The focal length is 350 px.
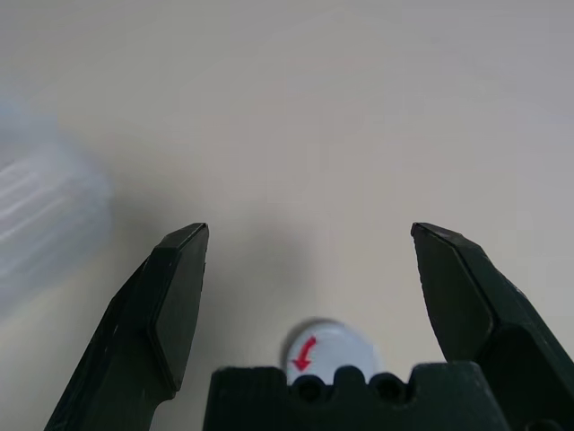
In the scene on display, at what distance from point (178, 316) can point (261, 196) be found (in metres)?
0.141

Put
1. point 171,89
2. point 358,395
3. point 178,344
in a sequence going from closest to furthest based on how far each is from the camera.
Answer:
point 358,395
point 178,344
point 171,89

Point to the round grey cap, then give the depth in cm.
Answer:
[328,353], 18.5 cm

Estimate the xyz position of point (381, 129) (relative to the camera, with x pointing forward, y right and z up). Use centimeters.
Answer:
(28.2, 8.1, 6.9)

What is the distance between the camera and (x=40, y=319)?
0.170 meters

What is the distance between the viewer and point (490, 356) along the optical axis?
0.261ft

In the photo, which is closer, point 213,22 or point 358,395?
point 358,395

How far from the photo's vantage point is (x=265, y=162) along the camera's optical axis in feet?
0.806

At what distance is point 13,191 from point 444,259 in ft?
0.744

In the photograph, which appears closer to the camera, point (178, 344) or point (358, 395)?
point (358, 395)

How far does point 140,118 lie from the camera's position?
0.814 feet

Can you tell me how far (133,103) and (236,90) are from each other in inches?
3.09

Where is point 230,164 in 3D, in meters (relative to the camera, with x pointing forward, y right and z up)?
(0.240, -0.034, 0.035)

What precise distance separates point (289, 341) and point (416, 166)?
163 mm

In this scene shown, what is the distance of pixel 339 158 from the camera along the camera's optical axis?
0.847ft

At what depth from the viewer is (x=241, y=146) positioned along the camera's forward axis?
250mm

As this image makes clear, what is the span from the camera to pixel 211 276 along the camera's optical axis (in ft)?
0.648

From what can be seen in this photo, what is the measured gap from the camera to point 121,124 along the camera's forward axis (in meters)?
0.242
